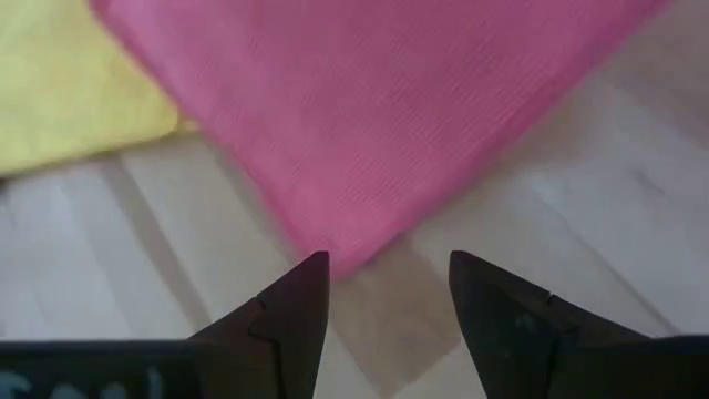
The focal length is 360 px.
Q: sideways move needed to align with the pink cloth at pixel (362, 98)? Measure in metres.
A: Left 0.008 metres.
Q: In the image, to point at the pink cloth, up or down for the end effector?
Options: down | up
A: up
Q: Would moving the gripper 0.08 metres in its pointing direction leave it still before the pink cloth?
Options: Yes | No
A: No
